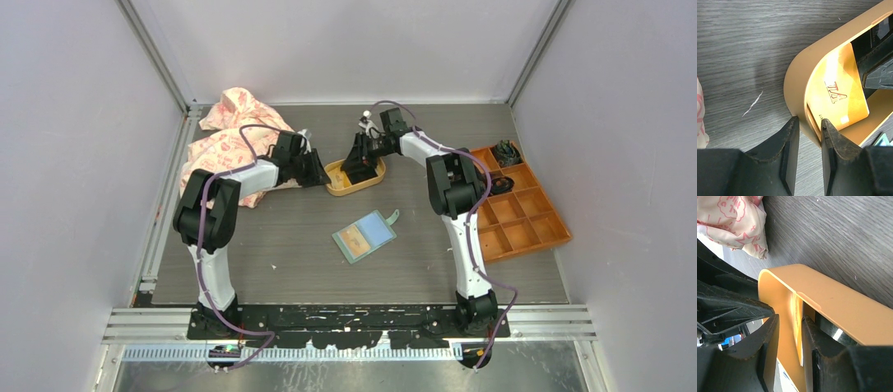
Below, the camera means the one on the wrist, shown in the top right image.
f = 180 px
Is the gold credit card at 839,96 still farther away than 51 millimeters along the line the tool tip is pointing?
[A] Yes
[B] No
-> [B]
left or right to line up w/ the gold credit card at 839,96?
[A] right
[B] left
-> [A]
